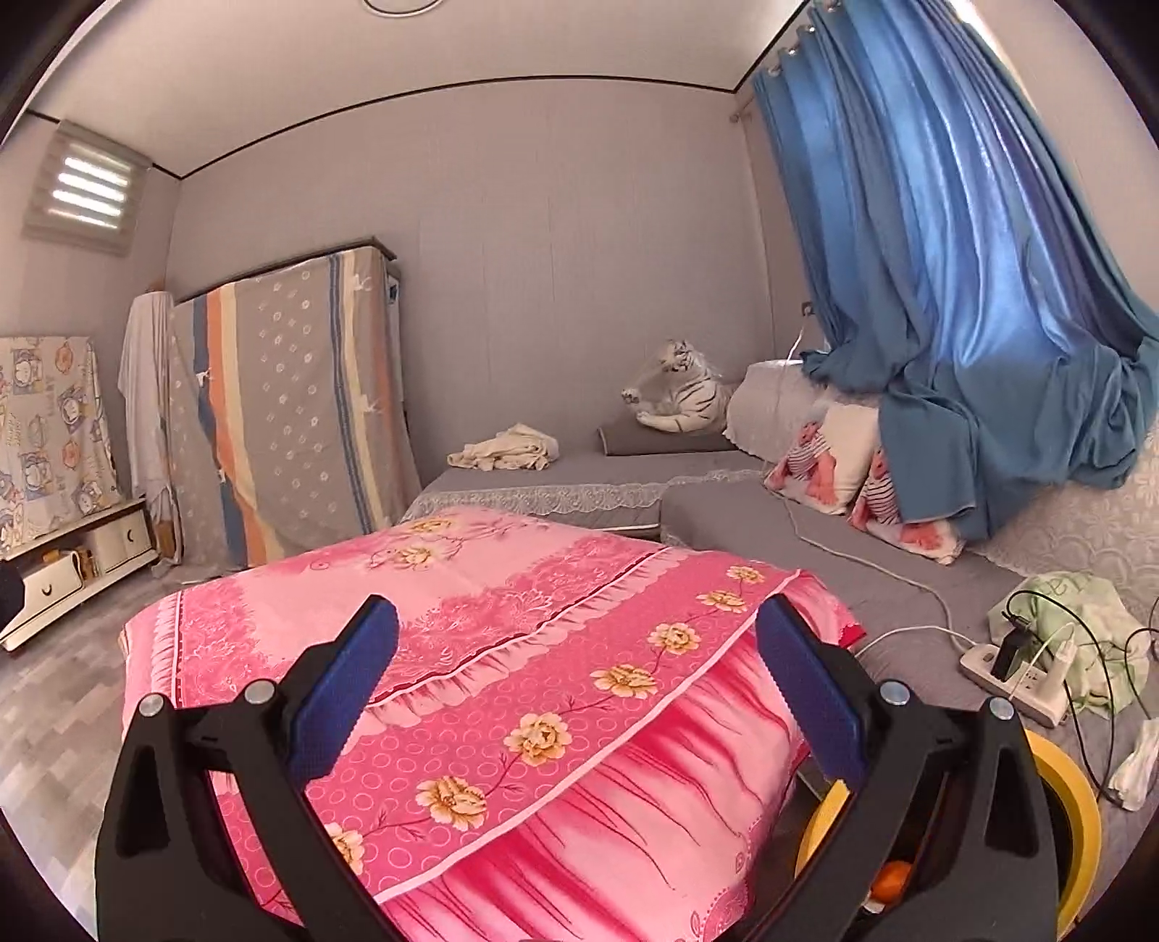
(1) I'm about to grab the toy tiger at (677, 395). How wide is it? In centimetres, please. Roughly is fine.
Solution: Approx. 50 centimetres
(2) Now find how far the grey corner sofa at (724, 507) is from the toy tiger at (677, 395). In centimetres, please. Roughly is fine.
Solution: Approx. 118 centimetres
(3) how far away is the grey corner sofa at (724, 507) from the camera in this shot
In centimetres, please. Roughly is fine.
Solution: Approx. 129 centimetres
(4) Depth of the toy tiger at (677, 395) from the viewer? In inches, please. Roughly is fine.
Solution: Approx. 92 inches
